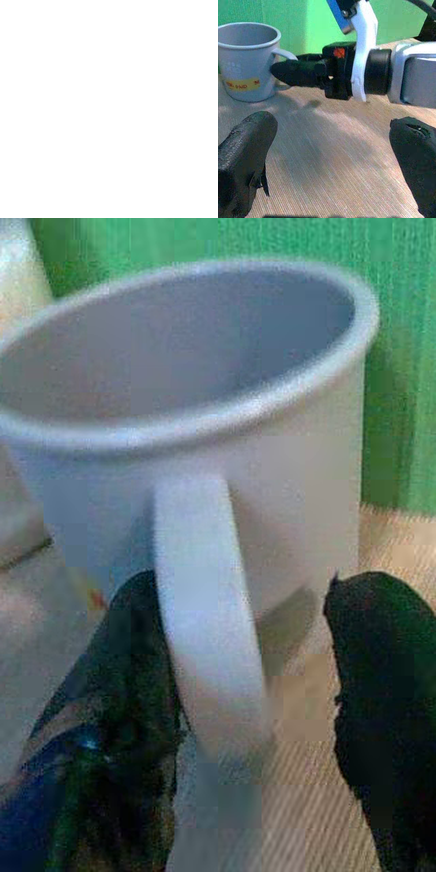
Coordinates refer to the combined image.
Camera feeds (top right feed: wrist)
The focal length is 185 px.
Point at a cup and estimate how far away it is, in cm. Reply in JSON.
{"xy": [247, 59], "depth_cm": 20.2}
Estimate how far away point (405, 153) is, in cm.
8.6
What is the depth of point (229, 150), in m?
0.065
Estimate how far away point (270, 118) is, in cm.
9.5
